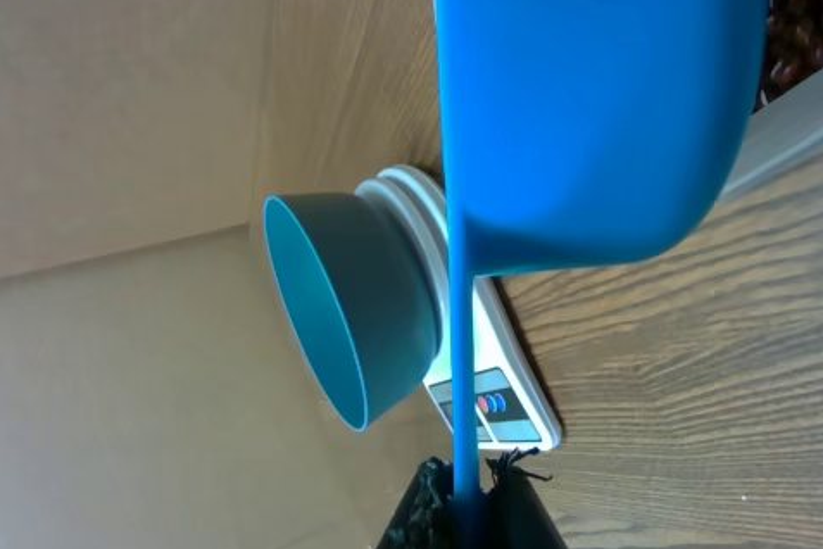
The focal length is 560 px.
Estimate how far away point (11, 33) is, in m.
0.479
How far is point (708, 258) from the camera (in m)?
0.222
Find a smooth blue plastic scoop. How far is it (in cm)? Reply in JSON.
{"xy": [599, 68], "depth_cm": 8.1}
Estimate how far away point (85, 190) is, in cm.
74.7
